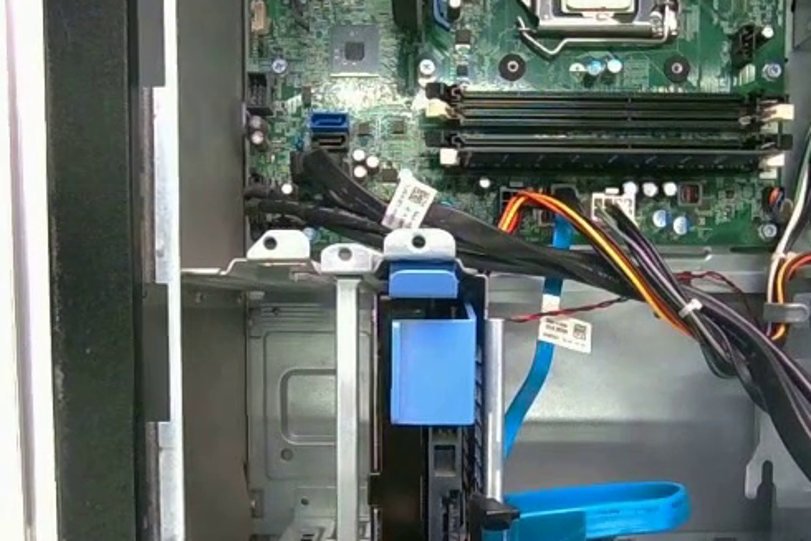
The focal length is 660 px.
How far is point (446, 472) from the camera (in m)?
0.169
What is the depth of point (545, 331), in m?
0.260
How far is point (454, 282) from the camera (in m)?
0.159
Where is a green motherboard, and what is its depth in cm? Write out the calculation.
Location: (326, 45)
Edge pixels: (251, 84), (782, 93)
Apparent size = √((782 - 251)² + (93 - 84)²) = 531 px
Physical size ≈ 24.0 cm
Distance from the camera = focal length · physical size / apparent size = 660 · 24.0 / 531 = 29.8 cm
